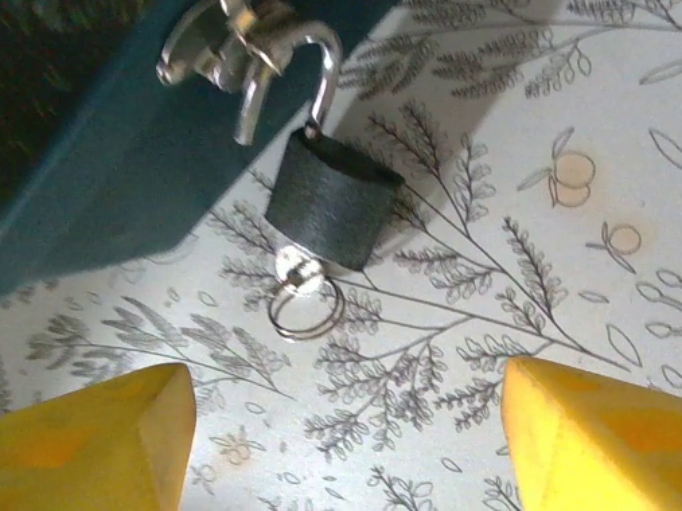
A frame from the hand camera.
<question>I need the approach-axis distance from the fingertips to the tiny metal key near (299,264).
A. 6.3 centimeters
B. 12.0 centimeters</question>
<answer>A</answer>
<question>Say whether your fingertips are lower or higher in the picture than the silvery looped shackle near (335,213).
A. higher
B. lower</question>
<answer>B</answer>
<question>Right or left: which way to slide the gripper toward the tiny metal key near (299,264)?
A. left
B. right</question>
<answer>A</answer>
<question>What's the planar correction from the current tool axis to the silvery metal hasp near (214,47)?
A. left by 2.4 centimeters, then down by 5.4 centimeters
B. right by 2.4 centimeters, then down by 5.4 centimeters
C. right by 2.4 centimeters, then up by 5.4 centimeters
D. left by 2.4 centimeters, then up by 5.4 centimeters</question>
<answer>D</answer>
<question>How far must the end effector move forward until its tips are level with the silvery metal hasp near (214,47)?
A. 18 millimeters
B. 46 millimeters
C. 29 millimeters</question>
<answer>C</answer>
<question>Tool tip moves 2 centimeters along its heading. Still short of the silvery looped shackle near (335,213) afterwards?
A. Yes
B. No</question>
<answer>A</answer>
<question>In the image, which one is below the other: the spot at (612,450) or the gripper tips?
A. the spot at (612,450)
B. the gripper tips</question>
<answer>A</answer>
